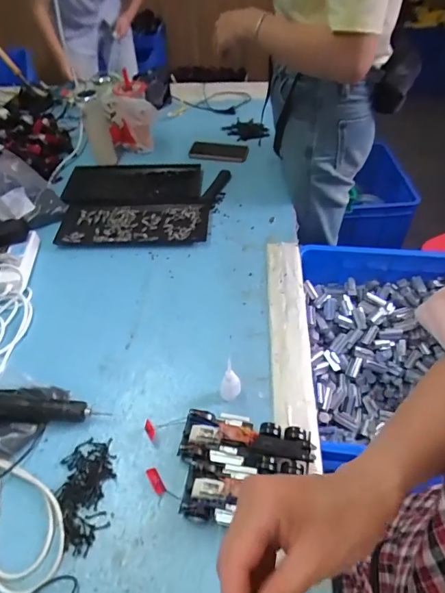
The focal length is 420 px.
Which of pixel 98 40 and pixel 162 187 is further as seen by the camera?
pixel 98 40

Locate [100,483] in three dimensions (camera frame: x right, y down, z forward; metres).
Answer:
(-0.177, 0.271, 0.610)

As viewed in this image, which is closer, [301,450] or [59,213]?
[301,450]

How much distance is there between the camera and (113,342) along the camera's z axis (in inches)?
30.53

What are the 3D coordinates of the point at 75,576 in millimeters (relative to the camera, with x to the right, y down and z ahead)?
(-188, 358, 536)

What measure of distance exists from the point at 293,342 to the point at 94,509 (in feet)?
1.369

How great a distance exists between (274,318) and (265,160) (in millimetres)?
517

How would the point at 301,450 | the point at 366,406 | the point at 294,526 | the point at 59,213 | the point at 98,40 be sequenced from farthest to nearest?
the point at 98,40 → the point at 59,213 → the point at 366,406 → the point at 301,450 → the point at 294,526

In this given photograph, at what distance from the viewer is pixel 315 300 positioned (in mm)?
960

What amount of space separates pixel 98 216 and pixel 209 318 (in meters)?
0.416

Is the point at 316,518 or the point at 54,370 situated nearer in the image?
the point at 316,518

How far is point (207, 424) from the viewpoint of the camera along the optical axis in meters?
0.628

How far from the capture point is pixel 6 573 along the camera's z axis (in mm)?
536

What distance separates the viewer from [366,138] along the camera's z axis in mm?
953

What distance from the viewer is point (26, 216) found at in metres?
0.991

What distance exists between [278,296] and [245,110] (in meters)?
0.828

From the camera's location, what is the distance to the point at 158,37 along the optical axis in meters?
2.471

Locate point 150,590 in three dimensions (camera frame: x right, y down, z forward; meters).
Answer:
(-0.090, 0.369, 0.527)

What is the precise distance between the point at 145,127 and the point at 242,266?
0.527 m

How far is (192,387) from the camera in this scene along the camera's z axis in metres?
0.710

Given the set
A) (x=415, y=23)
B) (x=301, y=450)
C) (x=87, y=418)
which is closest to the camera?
(x=301, y=450)

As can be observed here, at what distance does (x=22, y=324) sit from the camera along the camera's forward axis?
2.635 feet

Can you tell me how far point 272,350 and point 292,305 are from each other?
10.8 centimetres
